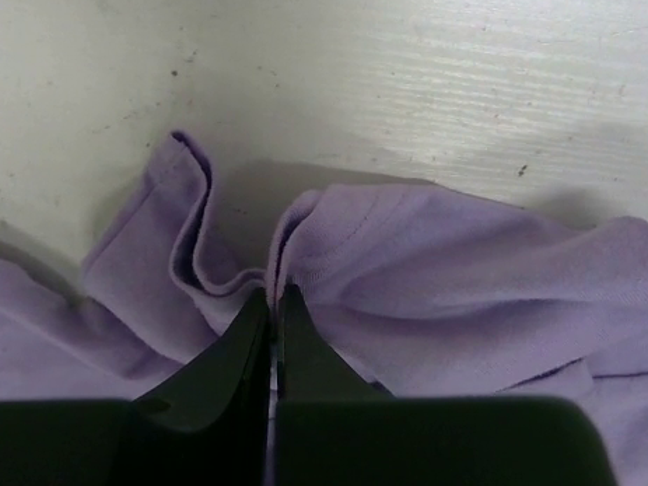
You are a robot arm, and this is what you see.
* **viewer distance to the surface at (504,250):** 16.3 cm
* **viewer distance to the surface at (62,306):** 18.5 cm
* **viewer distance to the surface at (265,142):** 15.7 cm
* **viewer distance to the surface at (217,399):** 7.7 cm
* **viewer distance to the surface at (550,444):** 3.3 cm
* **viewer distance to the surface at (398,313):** 16.8 cm
